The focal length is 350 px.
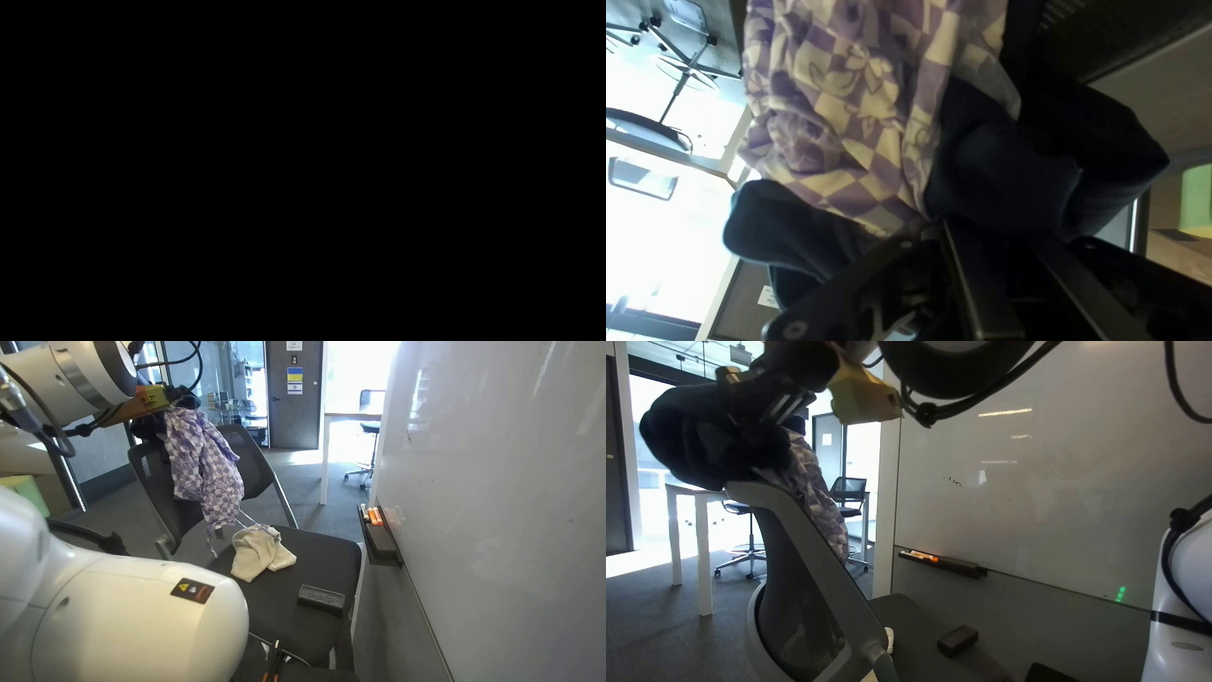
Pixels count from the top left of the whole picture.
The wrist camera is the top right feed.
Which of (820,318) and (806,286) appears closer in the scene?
(820,318)

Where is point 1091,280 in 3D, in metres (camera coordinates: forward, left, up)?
(0.093, -0.049, -0.029)

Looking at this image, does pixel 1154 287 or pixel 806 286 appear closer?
pixel 1154 287

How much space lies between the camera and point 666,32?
9.383 ft

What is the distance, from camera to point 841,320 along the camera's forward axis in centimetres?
8.2

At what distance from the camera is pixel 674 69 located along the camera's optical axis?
319.3 centimetres

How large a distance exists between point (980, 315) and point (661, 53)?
3983 millimetres

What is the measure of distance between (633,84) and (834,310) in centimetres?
444.4

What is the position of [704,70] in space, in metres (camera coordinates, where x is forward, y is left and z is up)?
(3.117, 1.844, 0.909)

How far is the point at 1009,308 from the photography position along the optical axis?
0.079 m

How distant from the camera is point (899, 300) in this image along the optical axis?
117mm

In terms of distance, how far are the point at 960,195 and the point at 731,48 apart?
3192 mm

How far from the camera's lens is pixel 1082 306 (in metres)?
0.084

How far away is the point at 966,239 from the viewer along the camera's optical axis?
116 millimetres

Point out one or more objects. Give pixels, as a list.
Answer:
- dark garment (1000, 175)

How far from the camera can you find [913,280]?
117 millimetres

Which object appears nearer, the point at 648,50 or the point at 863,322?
the point at 863,322

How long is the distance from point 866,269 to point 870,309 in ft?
0.036
